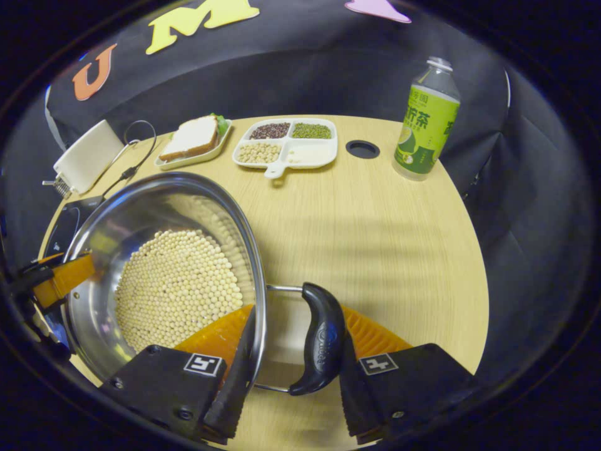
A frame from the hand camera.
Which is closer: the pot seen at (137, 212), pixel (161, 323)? pixel (161, 323)
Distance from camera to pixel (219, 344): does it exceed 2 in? yes
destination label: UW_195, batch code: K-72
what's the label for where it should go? the destination label is UW_195.
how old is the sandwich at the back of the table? i can't tell how old the sandwich is from a photo.
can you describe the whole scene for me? a light wooden table stands in front of dark fabric, with a big metal pot of pale round beans on the left side. further back there's a white appliance with a cord, a sandwich on a plate, a divided white dish with beans in it and a green-labelled bottle. some colorful letters hang on the dark backdrop, and black gripper parts with orange fingers show at the edges.
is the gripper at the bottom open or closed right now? it's open, with its two orange fingers spread apart.
